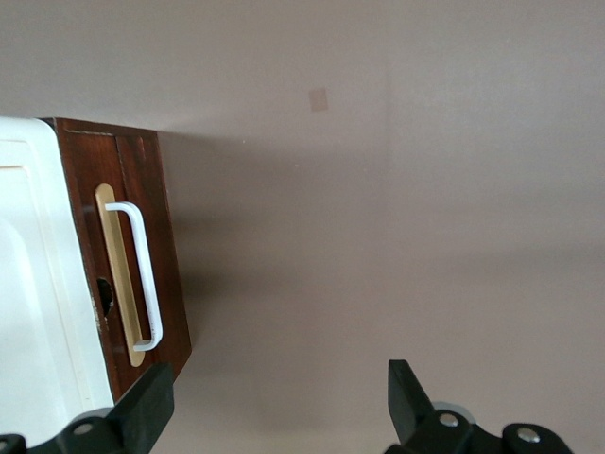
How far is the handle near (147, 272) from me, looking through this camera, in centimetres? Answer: 40.4 centimeters
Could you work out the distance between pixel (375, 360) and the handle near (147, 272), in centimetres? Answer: 37.9 centimeters
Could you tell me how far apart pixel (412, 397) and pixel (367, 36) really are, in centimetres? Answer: 47.8 centimeters
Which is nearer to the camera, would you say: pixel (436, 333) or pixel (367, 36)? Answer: pixel (367, 36)
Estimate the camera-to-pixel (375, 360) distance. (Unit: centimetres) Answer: 59.0 centimeters
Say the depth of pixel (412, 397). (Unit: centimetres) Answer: 11.7 centimeters
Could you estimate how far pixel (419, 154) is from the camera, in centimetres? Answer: 51.2 centimeters
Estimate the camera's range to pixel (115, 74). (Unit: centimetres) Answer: 49.7 centimeters
